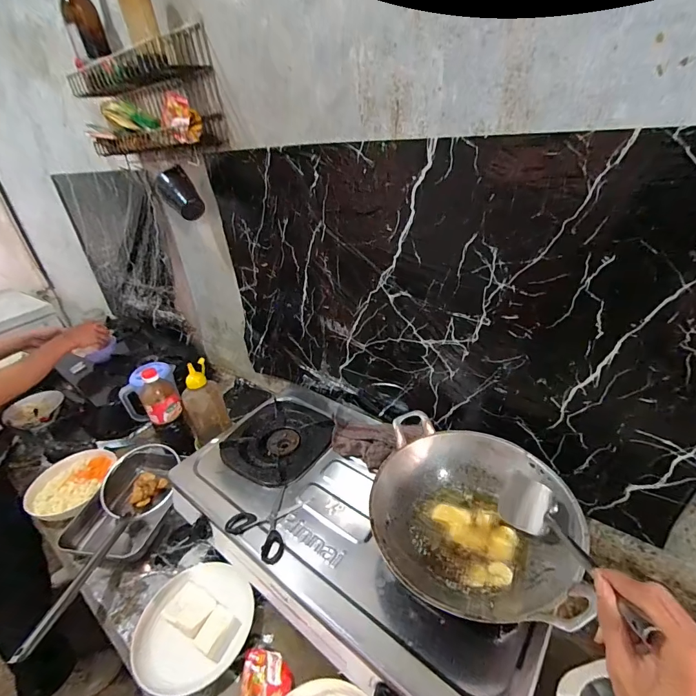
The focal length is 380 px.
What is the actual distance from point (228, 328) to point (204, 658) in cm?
77.8

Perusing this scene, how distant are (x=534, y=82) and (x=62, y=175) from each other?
4.977 feet

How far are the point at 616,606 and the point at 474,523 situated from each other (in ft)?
0.98

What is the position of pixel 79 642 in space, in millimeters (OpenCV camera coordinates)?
(-834, 917, 1173)

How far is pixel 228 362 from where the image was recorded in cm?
121.6

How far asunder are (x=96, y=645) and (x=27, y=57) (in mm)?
1757

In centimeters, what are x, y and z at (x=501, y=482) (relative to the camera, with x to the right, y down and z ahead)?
(26.3, 23.0, 64.4)

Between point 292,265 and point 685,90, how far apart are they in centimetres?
66.6

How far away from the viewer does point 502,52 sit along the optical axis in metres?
0.44

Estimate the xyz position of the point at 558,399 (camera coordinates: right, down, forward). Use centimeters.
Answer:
(33.3, 8.2, 59.7)

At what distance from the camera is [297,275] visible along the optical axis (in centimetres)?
85.1

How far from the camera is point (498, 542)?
0.55m

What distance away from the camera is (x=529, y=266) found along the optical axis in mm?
533

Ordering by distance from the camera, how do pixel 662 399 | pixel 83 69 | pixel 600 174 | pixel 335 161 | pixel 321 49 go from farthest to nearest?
pixel 83 69
pixel 335 161
pixel 321 49
pixel 662 399
pixel 600 174

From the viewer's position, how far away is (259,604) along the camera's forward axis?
25.55 inches

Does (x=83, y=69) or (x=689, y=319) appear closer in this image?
(x=689, y=319)

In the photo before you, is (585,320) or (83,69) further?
(83,69)

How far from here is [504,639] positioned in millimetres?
492

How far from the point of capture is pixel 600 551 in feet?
2.17

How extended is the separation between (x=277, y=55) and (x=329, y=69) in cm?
10.7

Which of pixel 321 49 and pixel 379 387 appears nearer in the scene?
pixel 321 49

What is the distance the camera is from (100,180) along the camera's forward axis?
3.649ft

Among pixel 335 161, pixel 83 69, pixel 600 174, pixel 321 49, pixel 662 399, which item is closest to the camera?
pixel 600 174
